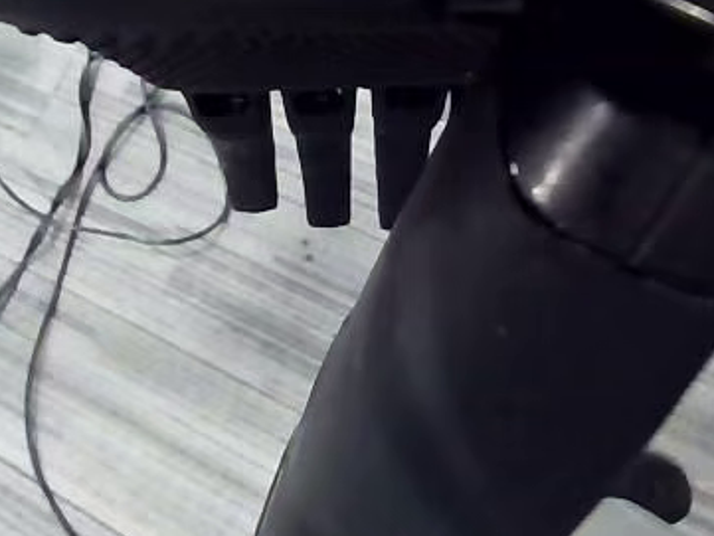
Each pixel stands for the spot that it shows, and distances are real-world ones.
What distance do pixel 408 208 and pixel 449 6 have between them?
0.028 metres

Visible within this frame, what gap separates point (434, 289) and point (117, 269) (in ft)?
2.160

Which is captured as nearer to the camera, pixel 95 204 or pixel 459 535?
pixel 459 535

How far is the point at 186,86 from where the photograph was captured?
8.5 centimetres

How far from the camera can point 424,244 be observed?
0.076 m

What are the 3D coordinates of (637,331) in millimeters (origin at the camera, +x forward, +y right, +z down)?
(66, 31, 7)

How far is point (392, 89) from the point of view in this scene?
0.116 metres

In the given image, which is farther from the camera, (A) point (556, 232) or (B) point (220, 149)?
(B) point (220, 149)

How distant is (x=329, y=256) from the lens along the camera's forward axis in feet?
2.034

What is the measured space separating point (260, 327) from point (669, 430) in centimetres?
39.2

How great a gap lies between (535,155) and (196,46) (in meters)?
0.042

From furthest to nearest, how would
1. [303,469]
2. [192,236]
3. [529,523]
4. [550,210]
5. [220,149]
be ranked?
[192,236] → [220,149] → [303,469] → [529,523] → [550,210]

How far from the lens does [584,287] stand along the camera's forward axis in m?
0.064

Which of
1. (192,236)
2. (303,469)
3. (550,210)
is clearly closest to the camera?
(550,210)

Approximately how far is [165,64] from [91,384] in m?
0.650

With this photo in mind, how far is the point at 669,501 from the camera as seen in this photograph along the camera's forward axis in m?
0.486

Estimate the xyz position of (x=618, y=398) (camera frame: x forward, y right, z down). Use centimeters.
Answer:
(7.2, 3.2, 1.6)

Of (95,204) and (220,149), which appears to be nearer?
(220,149)

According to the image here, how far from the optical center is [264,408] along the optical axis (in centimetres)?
60.9

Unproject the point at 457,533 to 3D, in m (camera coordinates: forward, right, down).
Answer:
(0.095, 0.016, 0.041)

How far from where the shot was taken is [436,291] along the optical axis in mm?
75

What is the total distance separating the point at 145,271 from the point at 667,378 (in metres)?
0.655

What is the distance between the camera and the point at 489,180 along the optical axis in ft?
0.214
